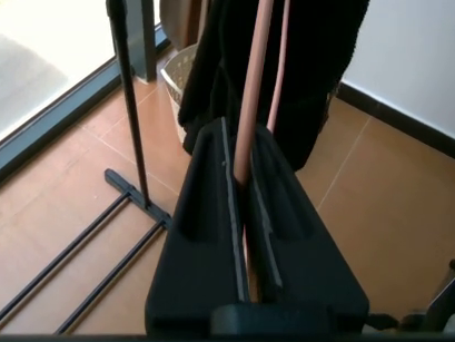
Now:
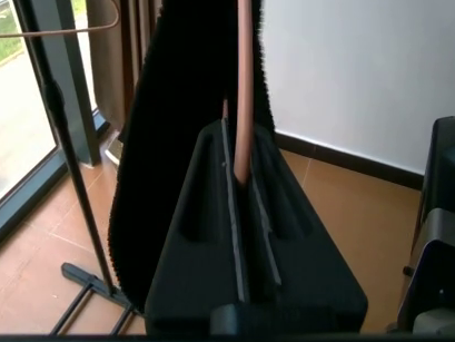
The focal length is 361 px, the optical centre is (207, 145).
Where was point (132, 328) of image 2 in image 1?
[160, 241]
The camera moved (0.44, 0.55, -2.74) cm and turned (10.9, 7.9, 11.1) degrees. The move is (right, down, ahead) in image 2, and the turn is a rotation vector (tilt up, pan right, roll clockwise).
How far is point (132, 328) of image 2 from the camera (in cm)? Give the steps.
Same point in image 1: (160, 241)
Lens distortion: small
Without the rotation = (160, 241) rotated by (-10.9, -7.9, -11.1) degrees = (131, 336)
Shift in y = 336 - 328 = 8 px, too small to triangulate
Depth by eye ≈ 110.0 cm
